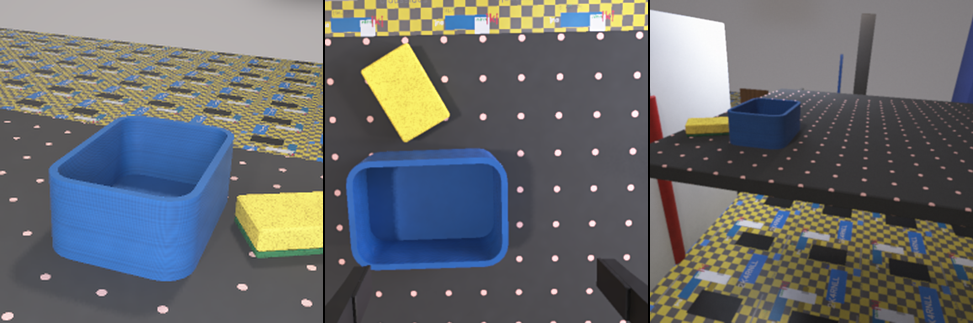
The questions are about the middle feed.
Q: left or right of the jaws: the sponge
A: Left
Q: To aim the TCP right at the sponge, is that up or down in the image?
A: Up
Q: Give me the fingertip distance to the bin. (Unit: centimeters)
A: About 34.5 centimeters
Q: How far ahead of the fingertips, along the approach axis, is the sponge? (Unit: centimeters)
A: About 30.5 centimeters
